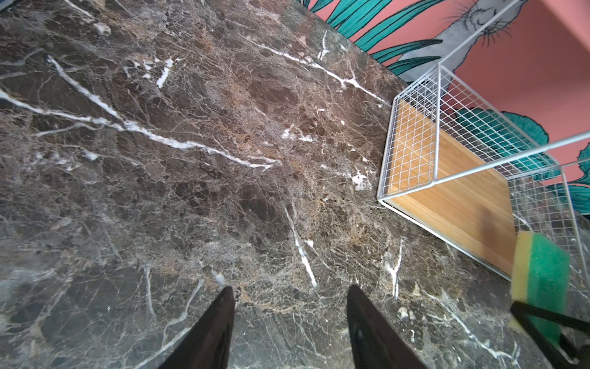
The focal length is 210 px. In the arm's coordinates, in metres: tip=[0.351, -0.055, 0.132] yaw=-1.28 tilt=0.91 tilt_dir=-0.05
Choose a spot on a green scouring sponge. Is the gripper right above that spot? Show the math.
Green scouring sponge: at (531, 287)
Going straight down, the gripper lands at: (237, 281)
Error right in the picture ≈ 0.341 m
Error up in the picture ≈ -0.013 m
Picture right, in the arm's axes = (cos(yaw), sin(yaw)) = (cos(-1.28), sin(-1.28)) = (0.287, -0.958)
Picture up, in the arm's axes = (-sin(yaw), cos(yaw)) = (0.958, 0.287)
Move = error right × picture right + error up × picture up = 0.341 × (0.287, -0.958) + (-0.013) × (0.958, 0.287) = (0.085, -0.330) m
Goal = tip + move = (0.351, -0.055) + (0.085, -0.330) = (0.436, -0.385) m
Length of the move = √(0.085² + (-0.330)²) = 0.341 m
Lined up (within 0.02 m)? 0.341 ≥ 0.02, so no
